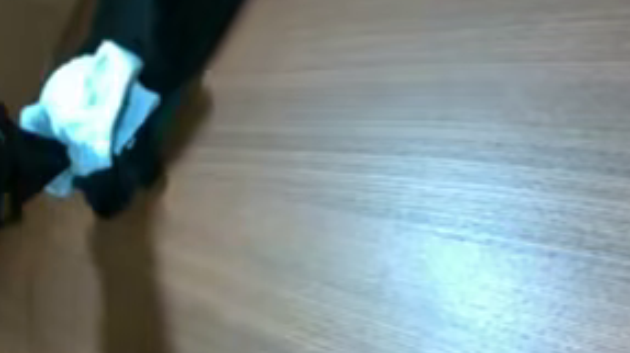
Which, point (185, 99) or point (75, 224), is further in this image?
point (75, 224)

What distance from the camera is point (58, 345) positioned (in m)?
0.671

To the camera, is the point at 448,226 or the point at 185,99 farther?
the point at 185,99

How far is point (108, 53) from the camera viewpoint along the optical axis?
66.7 centimetres

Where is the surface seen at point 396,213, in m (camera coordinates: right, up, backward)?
(0.051, -0.024, -0.459)

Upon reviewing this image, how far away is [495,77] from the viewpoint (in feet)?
1.463

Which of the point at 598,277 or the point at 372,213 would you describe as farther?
the point at 372,213

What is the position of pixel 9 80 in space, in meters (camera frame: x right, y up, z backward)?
(-0.385, 0.122, -0.877)

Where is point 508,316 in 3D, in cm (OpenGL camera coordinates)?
(10.3, -7.5, -38.6)

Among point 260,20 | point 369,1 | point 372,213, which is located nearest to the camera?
point 372,213

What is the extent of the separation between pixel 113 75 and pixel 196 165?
0.116m

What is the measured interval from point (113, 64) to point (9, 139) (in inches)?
4.59

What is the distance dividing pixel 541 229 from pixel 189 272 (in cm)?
29.5

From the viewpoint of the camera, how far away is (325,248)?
489mm

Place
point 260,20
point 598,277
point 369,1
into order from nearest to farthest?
point 598,277, point 369,1, point 260,20

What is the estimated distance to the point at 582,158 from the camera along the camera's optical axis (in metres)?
0.390

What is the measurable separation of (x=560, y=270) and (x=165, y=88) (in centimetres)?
40.8

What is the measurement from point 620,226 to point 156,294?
1.231ft

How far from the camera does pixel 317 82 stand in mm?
552

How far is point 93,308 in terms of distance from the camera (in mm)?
652

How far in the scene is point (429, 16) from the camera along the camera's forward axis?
1.634 ft

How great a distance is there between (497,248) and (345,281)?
107mm

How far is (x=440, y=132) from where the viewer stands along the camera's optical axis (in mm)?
459
